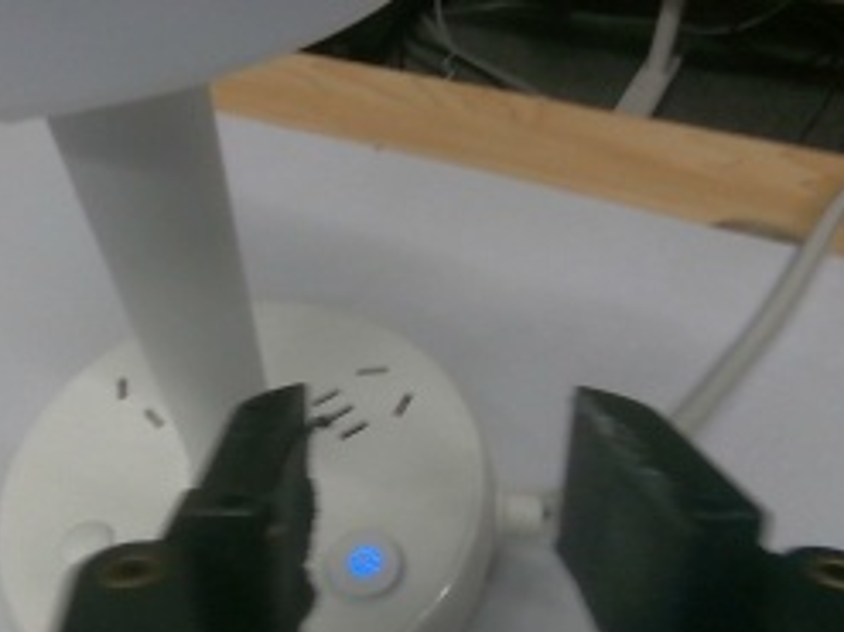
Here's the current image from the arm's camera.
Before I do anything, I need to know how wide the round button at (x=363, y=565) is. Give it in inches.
roughly 0.6 in

